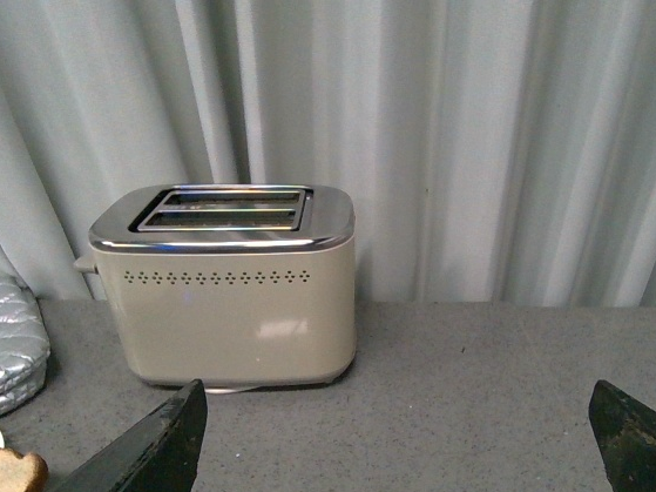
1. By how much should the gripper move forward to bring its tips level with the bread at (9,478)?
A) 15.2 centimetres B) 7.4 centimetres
A) 15.2 centimetres
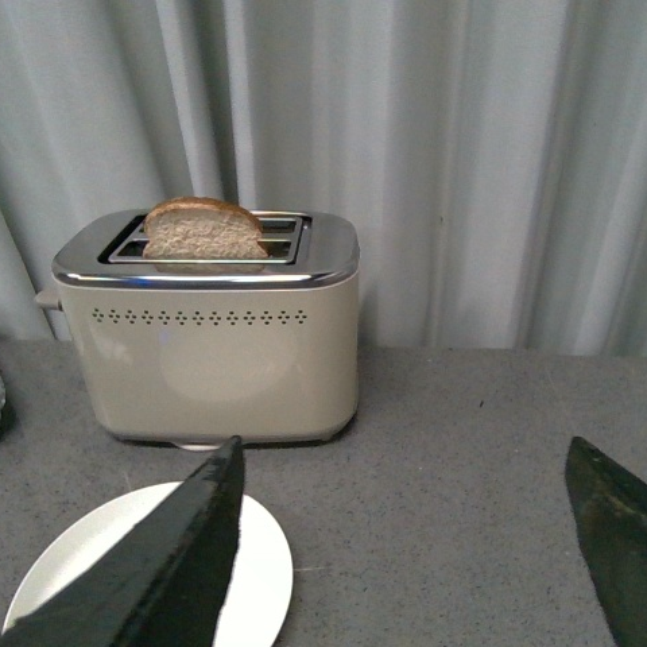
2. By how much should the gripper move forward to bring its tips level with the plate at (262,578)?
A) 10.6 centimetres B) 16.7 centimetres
B) 16.7 centimetres
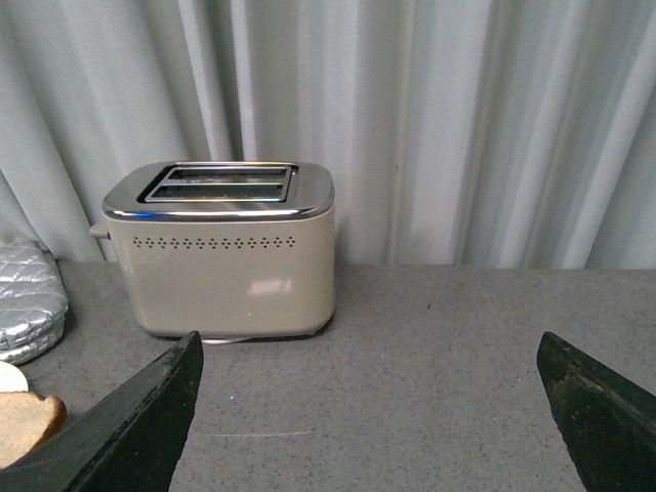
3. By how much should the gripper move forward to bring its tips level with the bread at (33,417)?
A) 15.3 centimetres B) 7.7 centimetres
A) 15.3 centimetres
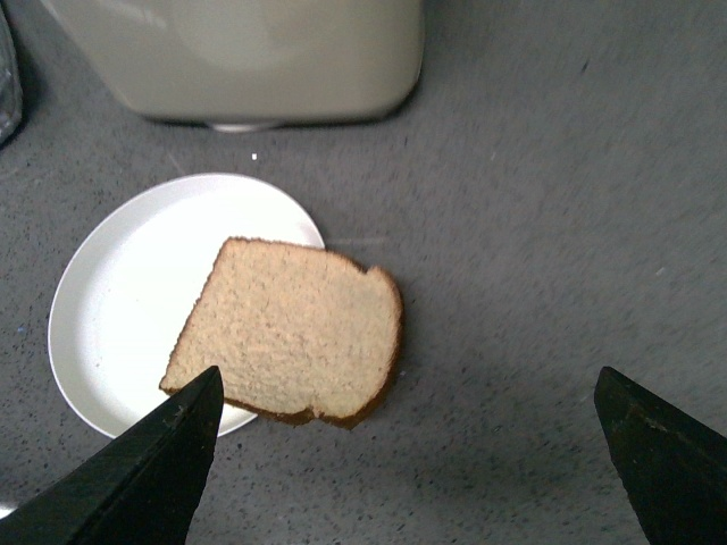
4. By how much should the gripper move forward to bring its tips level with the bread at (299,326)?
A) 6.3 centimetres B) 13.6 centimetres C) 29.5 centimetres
B) 13.6 centimetres
